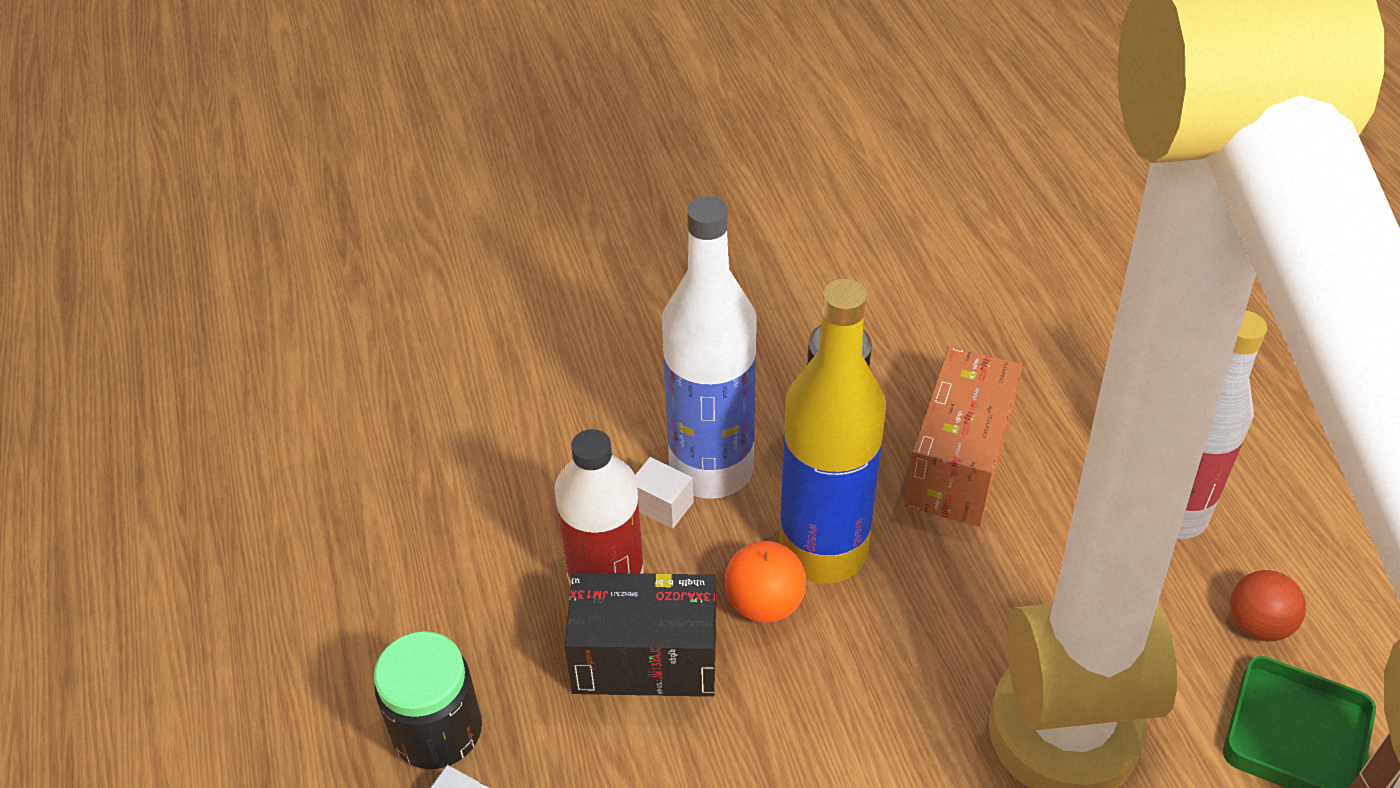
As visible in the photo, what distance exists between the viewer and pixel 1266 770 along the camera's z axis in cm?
105.5

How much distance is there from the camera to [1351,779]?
41.72 inches

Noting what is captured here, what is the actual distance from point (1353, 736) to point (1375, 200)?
22.89 inches

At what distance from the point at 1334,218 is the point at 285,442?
3.086 ft

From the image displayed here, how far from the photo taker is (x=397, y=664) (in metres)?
1.033

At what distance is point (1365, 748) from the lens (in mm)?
1060

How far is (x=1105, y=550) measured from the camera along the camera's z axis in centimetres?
89.1

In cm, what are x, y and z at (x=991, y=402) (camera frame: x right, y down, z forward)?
(25.0, 0.7, 121.7)

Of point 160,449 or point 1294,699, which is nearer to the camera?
point 1294,699

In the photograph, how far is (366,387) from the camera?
134.3cm

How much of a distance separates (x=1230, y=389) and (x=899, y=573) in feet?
0.995

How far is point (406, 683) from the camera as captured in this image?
40.25 inches

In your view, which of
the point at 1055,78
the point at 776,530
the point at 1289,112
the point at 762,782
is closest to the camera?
the point at 1289,112

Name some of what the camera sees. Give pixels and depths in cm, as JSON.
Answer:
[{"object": "bottle", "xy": [832, 445], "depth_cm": 105.2}]

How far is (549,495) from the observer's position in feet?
4.113

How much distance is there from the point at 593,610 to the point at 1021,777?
34.4 centimetres

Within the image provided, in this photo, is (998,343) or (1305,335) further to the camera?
(998,343)

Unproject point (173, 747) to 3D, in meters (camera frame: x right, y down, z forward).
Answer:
(-0.407, 0.273, 1.096)
